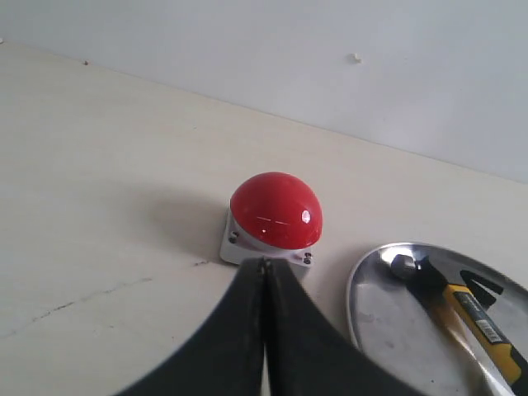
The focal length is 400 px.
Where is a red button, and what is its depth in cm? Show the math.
Position in the image: (274, 208)
Opposite edges: (227, 216), (323, 221)
Size in the image = sqrt((323 - 227)^2 + (221 - 216)^2) = 96 px
Real size ≈ 8.8 cm
Depth = focal length * real size / size in the image = 400 * 8.8 / 96 = 36.7 cm
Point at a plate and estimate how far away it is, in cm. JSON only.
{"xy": [388, 322], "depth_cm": 37.0}
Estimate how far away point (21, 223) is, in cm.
35.1
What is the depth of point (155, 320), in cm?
31.2
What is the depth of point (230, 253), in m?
0.363
